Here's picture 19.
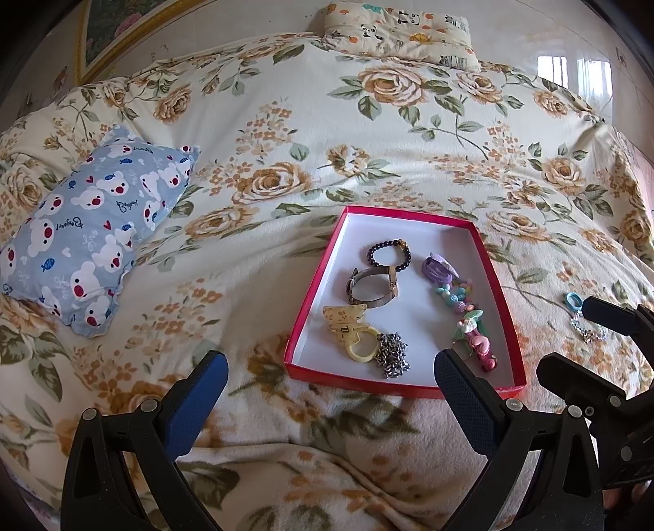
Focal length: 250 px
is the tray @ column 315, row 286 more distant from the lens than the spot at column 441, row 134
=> no
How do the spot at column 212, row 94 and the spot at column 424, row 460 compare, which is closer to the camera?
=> the spot at column 424, row 460
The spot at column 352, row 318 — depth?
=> 22.7 cm
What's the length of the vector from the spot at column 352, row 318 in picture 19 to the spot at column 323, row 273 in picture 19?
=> 8.4 cm
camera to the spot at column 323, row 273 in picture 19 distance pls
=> 29.4 cm
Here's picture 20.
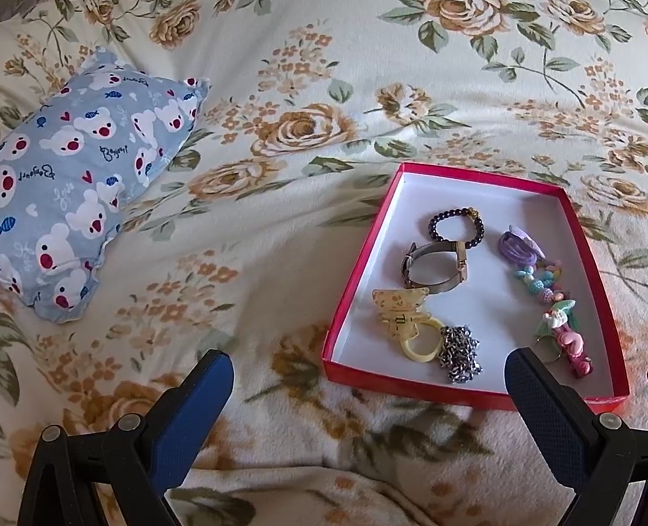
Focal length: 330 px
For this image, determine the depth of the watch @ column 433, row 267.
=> 28.9 cm
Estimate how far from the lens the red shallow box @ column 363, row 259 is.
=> 27.8 cm
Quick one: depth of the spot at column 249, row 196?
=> 46.2 cm
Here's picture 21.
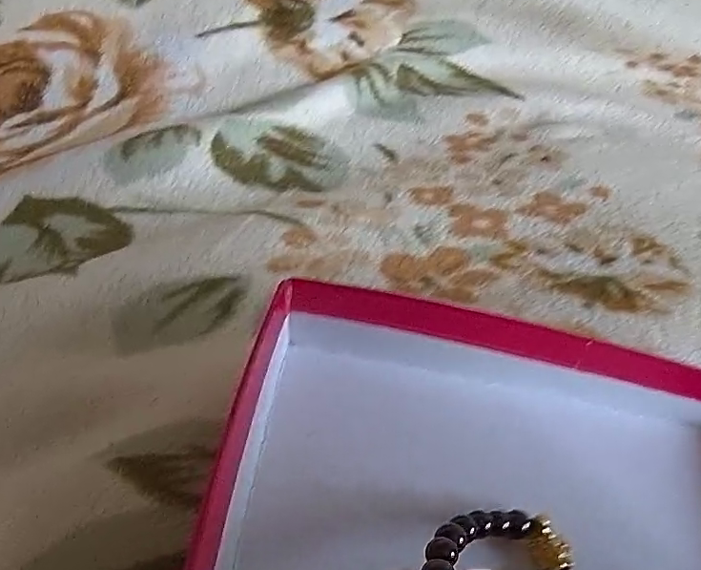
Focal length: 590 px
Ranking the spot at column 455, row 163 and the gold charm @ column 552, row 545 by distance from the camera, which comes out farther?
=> the spot at column 455, row 163
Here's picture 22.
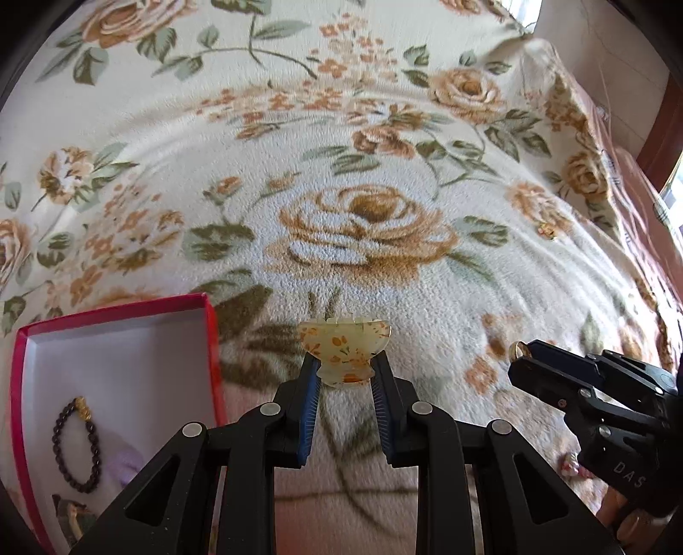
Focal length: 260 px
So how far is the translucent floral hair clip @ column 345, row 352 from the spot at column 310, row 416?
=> 3.6 cm
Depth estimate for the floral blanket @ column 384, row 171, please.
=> 25.9 cm
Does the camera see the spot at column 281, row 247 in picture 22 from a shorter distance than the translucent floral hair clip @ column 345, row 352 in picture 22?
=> no
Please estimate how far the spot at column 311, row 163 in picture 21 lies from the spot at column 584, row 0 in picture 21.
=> 21.6 cm
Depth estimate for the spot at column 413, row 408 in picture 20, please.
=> 20.5 cm
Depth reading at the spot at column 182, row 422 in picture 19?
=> 6.2 cm
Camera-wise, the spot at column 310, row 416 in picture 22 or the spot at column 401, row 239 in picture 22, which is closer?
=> the spot at column 310, row 416 in picture 22
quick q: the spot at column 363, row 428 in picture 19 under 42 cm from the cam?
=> yes
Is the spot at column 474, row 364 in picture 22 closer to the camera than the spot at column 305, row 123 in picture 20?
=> yes
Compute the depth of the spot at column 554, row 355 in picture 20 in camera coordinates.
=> 19.5 cm
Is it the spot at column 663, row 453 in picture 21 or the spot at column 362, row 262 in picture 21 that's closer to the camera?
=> the spot at column 663, row 453 in picture 21
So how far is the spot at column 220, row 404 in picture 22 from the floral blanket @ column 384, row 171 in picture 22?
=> 25.9 cm
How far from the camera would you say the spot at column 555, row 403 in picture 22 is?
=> 9.5 cm
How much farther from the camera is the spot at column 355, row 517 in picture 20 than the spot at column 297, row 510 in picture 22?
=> 5.8 cm
